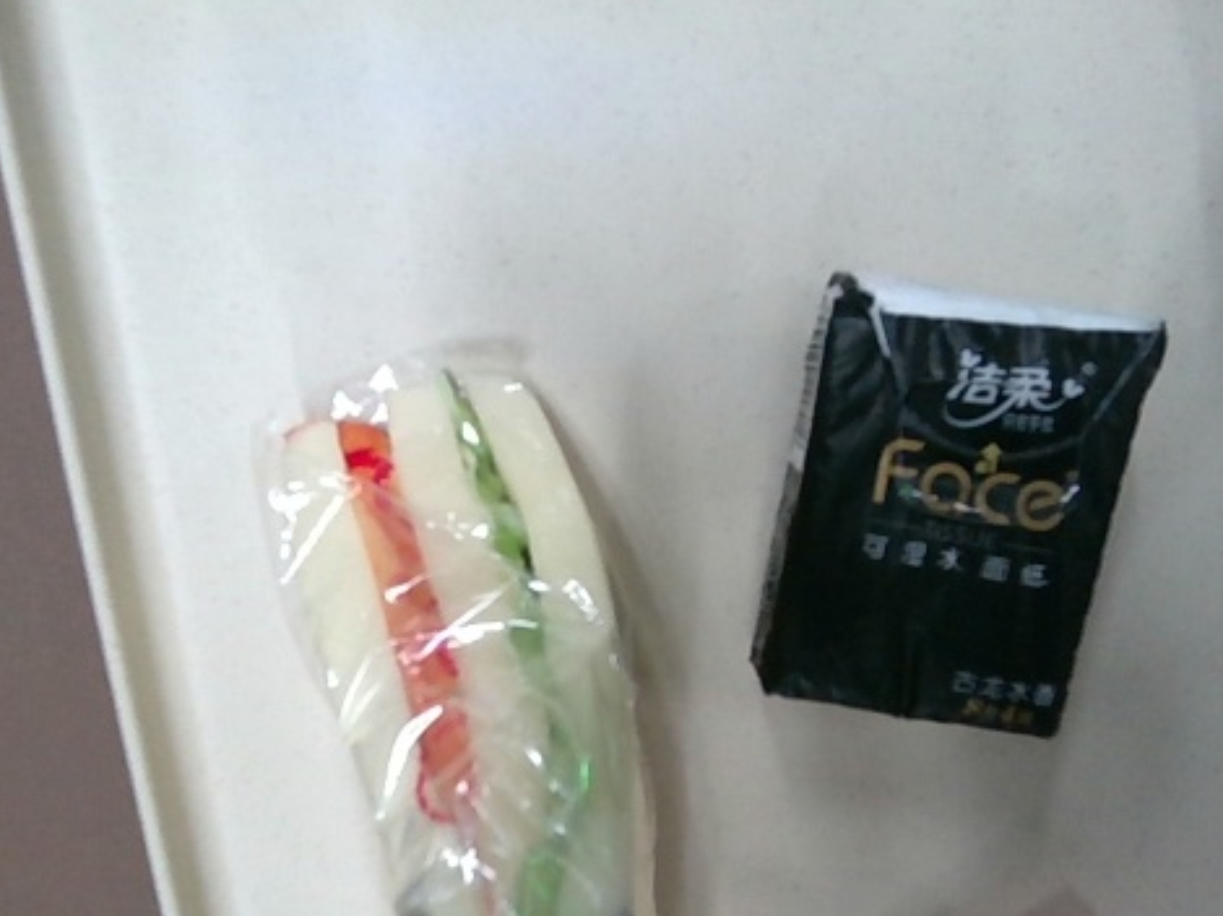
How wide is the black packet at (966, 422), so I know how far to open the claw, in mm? Probably around 52 mm.
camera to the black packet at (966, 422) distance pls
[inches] I'd say 6.2 in.
